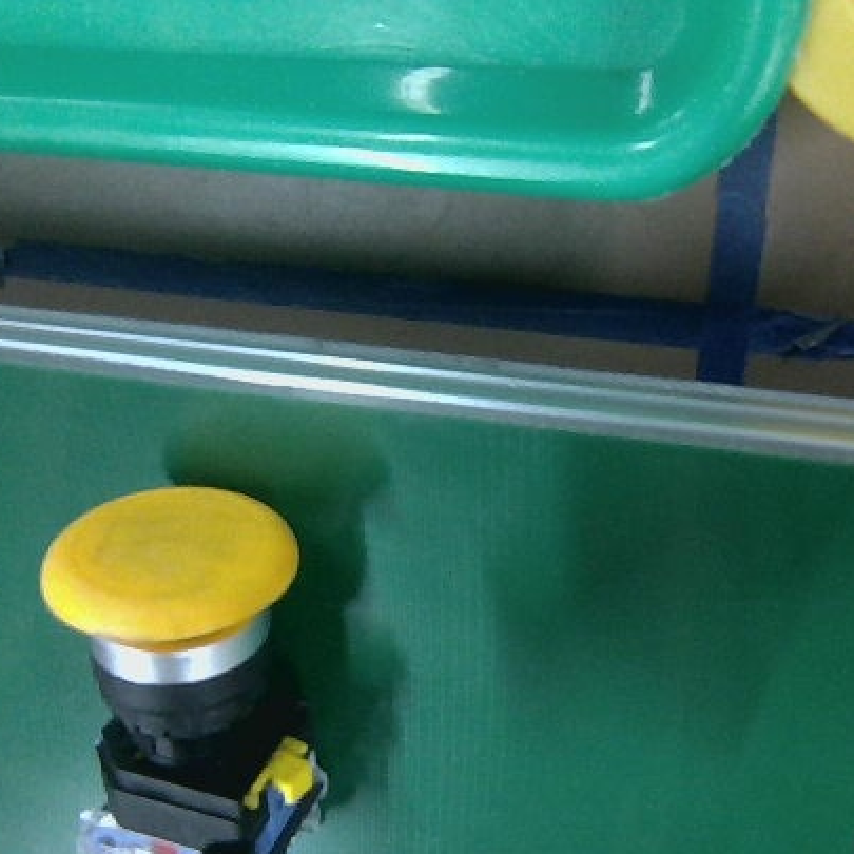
[INFO] the yellow button at 163,568 grip opening: 1.6 inches
